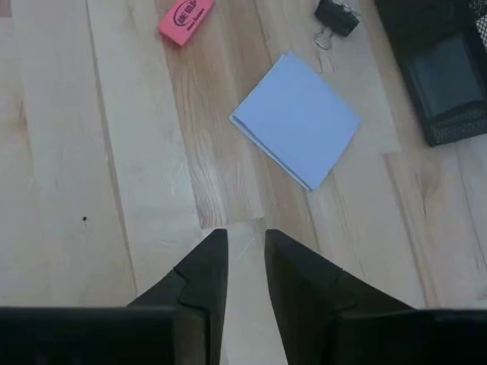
1. If I wanted my jaws lined up with the black organizer near x=464, y=41, how far would I slide sideways?
22.3 centimeters to the right
2. I'm trying to aim at the eraser near x=185, y=16 — tell me the sideways and up/down shift.
3.1 centimeters to the left and 8.3 centimeters up
3. What's the forward offset of the eraser near x=185, y=16 from the fingertips along the tool axis?
15.0 centimeters
4. In gripper-forward terms, how far away is the black organizer near x=464, y=41 from the tips?
24.0 centimeters
